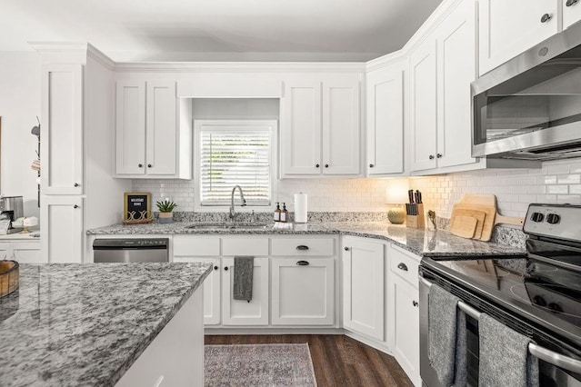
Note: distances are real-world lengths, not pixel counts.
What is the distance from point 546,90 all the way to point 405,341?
1656 mm

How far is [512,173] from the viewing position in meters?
1.93

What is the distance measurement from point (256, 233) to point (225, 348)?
0.94 meters

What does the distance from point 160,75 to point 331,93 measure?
5.49ft

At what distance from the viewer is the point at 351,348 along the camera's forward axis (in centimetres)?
248

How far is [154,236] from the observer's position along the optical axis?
267 cm

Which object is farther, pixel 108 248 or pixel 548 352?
pixel 108 248

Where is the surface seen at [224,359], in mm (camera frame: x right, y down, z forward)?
(-500, 1250, 2320)

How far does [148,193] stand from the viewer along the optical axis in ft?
10.6

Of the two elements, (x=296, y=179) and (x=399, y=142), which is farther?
(x=296, y=179)

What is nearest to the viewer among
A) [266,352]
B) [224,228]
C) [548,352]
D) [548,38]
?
[548,352]

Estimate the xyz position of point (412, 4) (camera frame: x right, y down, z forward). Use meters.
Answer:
(1.00, -1.56, 2.54)

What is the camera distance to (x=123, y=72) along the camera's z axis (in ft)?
9.76

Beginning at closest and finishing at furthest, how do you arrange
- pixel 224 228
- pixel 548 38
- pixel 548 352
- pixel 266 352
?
pixel 548 352 → pixel 548 38 → pixel 266 352 → pixel 224 228

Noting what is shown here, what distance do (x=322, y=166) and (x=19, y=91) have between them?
339 cm

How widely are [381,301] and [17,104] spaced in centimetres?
420

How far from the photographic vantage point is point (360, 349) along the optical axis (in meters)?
2.47

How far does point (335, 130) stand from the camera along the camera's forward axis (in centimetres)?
299

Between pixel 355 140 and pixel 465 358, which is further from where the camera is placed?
pixel 355 140

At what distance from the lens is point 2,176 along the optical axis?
331 cm

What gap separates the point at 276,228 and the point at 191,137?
145cm

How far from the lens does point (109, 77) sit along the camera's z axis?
292 centimetres

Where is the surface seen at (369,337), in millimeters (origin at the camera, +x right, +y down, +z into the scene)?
(635, 1158, 2475)
